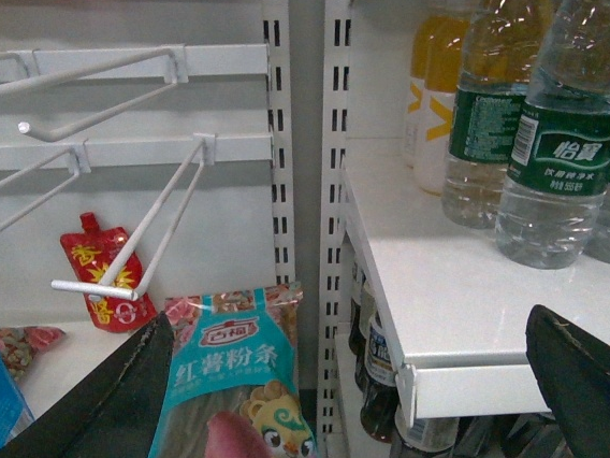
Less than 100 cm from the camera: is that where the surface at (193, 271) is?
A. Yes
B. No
A
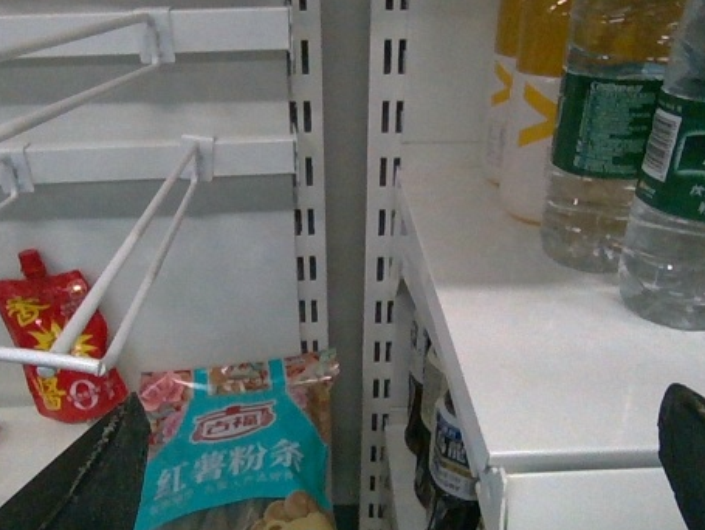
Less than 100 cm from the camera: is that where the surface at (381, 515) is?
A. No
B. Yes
B
